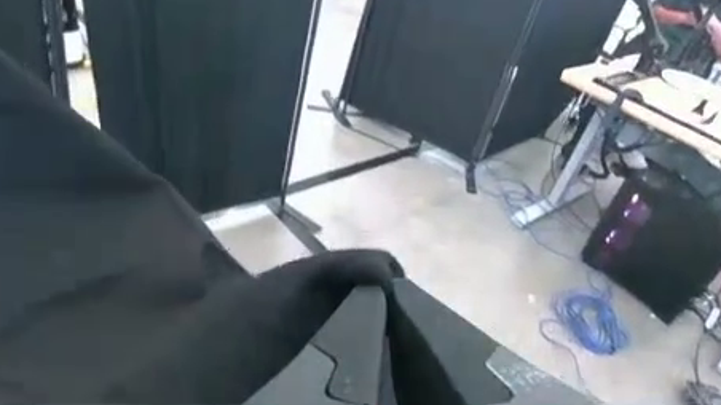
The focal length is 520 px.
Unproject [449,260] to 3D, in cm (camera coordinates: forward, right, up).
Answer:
(227.0, 38.0, -25.3)

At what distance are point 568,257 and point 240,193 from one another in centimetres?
154.9

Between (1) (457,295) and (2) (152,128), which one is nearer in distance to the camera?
(2) (152,128)

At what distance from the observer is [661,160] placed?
225.5cm

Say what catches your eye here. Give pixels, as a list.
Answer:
- cloth (61, 286)

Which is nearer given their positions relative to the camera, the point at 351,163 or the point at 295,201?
the point at 295,201

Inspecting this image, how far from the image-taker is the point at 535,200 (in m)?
2.823

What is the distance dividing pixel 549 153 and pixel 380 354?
3.477 meters

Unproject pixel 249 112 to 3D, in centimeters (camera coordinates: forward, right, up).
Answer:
(181.2, -39.4, 31.8)

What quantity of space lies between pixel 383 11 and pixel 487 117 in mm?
779

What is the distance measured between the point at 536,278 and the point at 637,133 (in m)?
0.738

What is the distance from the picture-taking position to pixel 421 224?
2.449 m

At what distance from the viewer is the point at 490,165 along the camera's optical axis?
10.005 ft

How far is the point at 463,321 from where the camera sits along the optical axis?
0.083m

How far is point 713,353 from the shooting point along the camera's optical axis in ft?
7.063

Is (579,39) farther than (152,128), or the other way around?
(579,39)

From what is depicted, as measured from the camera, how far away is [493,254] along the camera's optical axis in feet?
7.813

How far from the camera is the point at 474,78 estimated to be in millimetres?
2706
